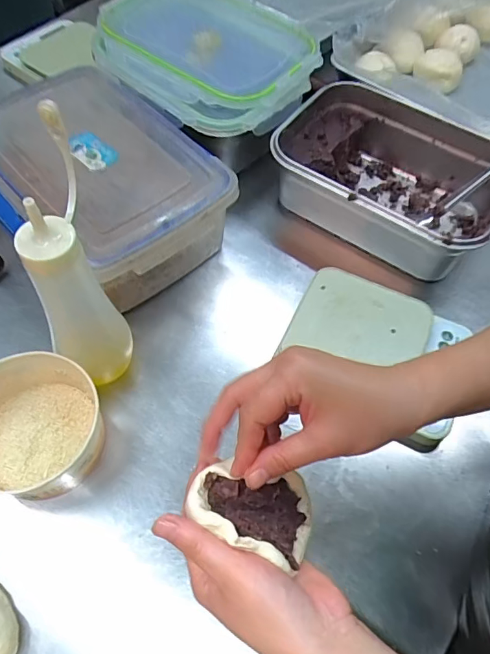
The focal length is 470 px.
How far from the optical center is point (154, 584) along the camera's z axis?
409mm

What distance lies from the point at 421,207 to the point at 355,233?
0.12 meters

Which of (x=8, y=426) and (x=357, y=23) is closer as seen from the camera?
(x=8, y=426)

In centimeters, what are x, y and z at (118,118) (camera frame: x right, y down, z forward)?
(-15.7, -25.9, 59.1)

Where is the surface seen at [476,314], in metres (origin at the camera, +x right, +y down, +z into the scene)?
(0.276, -0.014, 0.569)

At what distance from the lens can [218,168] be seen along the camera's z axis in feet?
1.73

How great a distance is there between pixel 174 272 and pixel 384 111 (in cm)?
36.9

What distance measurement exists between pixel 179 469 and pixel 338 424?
229 mm

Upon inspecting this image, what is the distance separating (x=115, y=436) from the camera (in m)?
0.47

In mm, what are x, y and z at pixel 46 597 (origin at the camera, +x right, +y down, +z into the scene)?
(-176, 240, 398)

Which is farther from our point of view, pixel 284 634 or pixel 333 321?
pixel 333 321

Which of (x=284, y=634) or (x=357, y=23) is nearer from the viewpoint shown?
(x=284, y=634)

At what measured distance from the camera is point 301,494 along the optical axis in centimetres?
32.2

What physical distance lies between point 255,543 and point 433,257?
403 mm

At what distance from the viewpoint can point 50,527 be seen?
0.43 metres

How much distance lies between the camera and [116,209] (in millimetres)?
510

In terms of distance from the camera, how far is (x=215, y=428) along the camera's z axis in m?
0.31

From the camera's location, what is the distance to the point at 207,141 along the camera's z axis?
0.61m

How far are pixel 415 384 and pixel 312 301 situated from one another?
0.850 ft

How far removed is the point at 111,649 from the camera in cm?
38.1

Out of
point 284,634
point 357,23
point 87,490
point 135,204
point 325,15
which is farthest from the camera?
point 325,15

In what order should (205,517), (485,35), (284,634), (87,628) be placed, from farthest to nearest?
1. (485,35)
2. (87,628)
3. (205,517)
4. (284,634)

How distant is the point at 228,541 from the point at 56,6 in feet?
7.82
